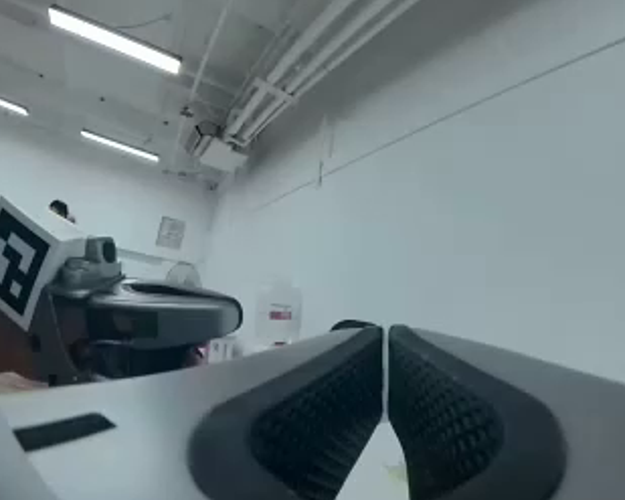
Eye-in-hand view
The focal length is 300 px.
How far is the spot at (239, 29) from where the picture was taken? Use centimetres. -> It's roughly 248.2 centimetres from the lens.
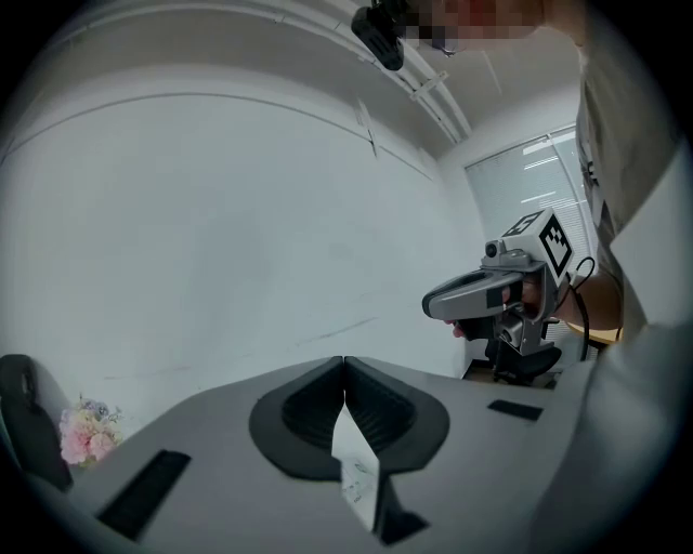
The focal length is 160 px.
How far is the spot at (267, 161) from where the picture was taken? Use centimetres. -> It's roughly 49.5 centimetres from the lens.
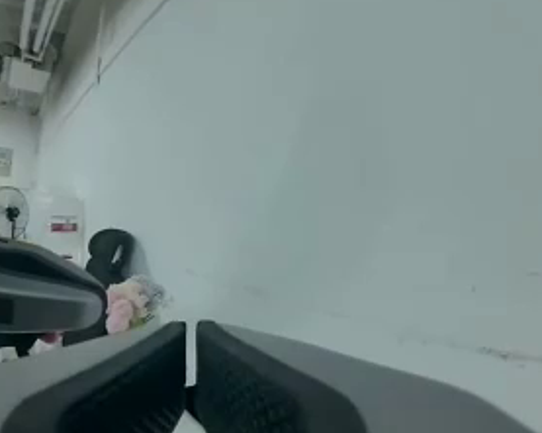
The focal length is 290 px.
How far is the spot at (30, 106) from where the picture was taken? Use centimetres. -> It's roughly 389.7 centimetres from the lens.
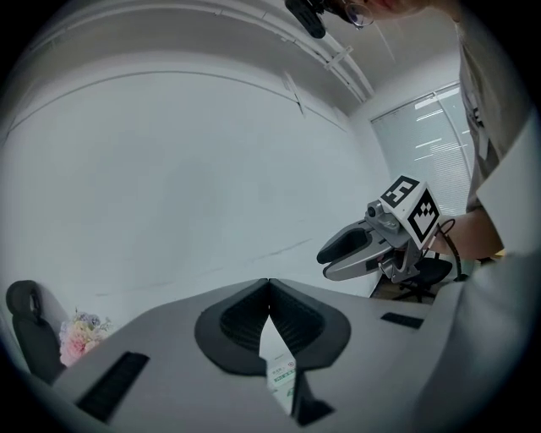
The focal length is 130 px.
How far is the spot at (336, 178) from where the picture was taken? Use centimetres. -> It's roughly 91.1 centimetres from the lens.
